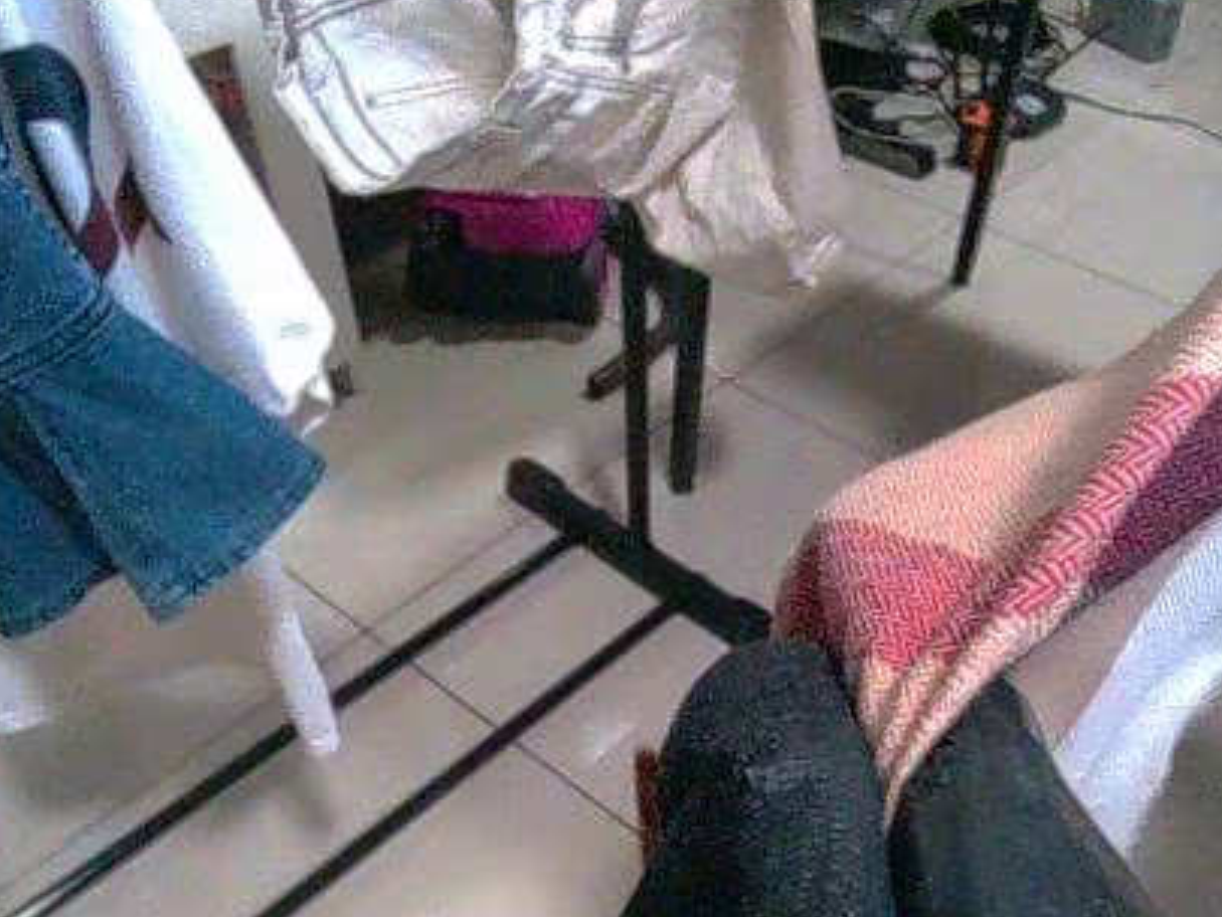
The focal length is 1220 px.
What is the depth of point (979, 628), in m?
0.08
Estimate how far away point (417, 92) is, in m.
0.77
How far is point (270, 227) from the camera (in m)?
0.54
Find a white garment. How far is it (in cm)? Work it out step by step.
Pixel: (481, 34)
Endpoints: (279, 84), (822, 84)
Span in the image = 822 - 279 = 543 px
Physical span ≈ 34.9 cm
Distance = focal length * physical span / span in the image = 1220 * 34.9 / 543 = 78.4 cm
